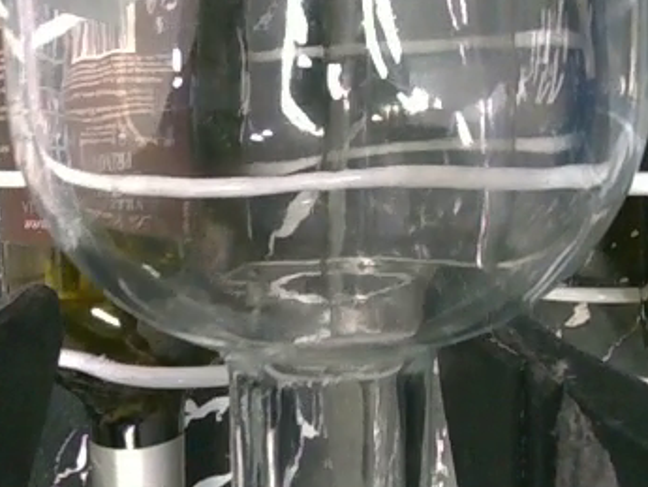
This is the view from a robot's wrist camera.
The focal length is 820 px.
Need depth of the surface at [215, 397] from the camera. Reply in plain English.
Roughly 29.5 cm from the viewpoint.
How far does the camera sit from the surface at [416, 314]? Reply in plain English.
Its depth is about 10.1 cm.
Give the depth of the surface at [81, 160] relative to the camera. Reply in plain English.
Roughly 9.4 cm from the viewpoint.
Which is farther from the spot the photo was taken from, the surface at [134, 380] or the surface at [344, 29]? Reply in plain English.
The surface at [134, 380] is further.
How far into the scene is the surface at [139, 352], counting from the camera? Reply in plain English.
The surface at [139, 352] sits about 23.0 cm away.
